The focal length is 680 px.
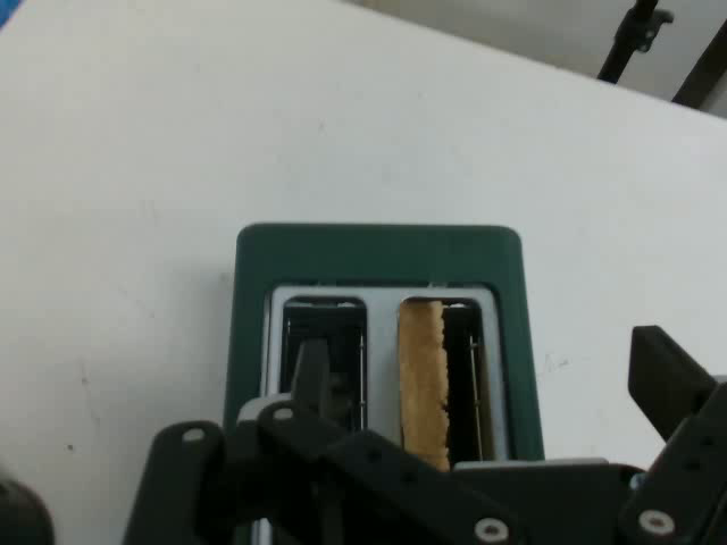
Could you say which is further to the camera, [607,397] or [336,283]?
[607,397]

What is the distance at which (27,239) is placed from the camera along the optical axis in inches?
19.09

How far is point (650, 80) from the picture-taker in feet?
3.763

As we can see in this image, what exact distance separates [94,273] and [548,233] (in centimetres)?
32.2

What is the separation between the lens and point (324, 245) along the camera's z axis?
1.017ft

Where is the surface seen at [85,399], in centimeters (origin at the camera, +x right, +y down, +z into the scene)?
(-17.5, 8.0, 43.5)

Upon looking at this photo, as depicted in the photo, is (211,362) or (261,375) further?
(211,362)

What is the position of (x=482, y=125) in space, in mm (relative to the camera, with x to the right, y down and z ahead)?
(94, -117, 549)

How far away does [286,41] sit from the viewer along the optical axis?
0.580 m

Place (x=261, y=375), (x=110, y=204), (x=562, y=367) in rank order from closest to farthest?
(x=261, y=375) → (x=562, y=367) → (x=110, y=204)

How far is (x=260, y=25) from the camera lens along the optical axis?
587mm

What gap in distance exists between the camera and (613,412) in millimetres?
445

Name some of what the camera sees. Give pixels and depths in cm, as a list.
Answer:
- dark green two-slot toaster [375,250]: 31.0 cm

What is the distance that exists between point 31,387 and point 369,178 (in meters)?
0.271

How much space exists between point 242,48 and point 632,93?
32.4cm

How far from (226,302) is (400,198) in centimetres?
15.0

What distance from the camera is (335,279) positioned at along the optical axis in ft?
0.995

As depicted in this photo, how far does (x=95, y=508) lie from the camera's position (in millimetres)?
407
